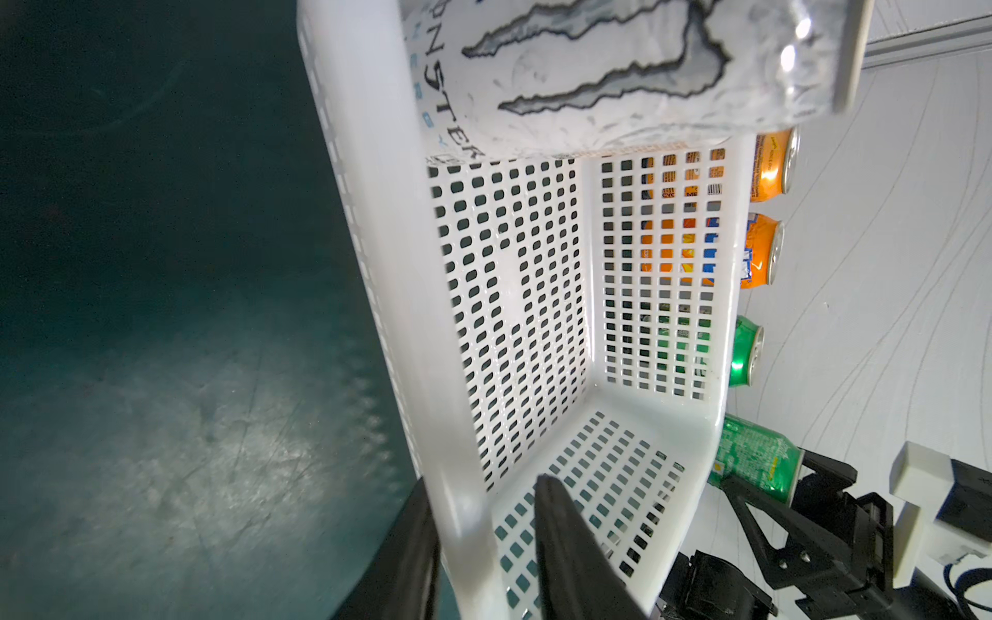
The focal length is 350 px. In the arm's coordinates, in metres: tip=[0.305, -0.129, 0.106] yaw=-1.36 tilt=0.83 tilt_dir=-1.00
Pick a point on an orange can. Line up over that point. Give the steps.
Orange can: pixel (766, 231)
Spot straight below the gripper: (344, 386)
Gap right in the image ≈ 0.313 m
Gap up in the image ≈ 0.062 m
Image right, in the arm's axes = (cos(yaw), sin(yaw)) = (cos(-1.36), sin(-1.36)) = (0.209, -0.978)
Image up, in the arm's axes = (-sin(yaw), cos(yaw)) = (0.978, 0.209)
Move = gap right × image right + gap up × image up = 0.313 × (0.209, -0.978) + 0.062 × (0.978, 0.209) = (0.126, -0.293) m
New position = tip + move = (0.305, -0.129) + (0.126, -0.293) = (0.431, -0.422) m
Distance to move = √(0.126² + (-0.293)²) = 0.319 m
Lined up before the move (within 0.02 m)? 0.319 ≥ 0.02, so no
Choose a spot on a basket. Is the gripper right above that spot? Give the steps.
Basket: pixel (553, 278)
Spot straight below the gripper: (344, 386)
Gap right in the image ≈ 0.153 m
Gap up in the image ≈ 0.032 m
Image right, in the arm's axes = (cos(yaw), sin(yaw)) = (cos(-1.36), sin(-1.36)) = (0.209, -0.978)
Image up, in the arm's axes = (-sin(yaw), cos(yaw)) = (0.978, 0.209)
Move = gap right × image right + gap up × image up = 0.153 × (0.209, -0.978) + 0.032 × (0.978, 0.209) = (0.063, -0.143) m
New position = tip + move = (0.305, -0.129) + (0.063, -0.143) = (0.368, -0.272) m
Distance to move = √(0.063² + (-0.143)²) = 0.156 m
Lined up (within 0.02 m)? 0.156 ≥ 0.02, so no
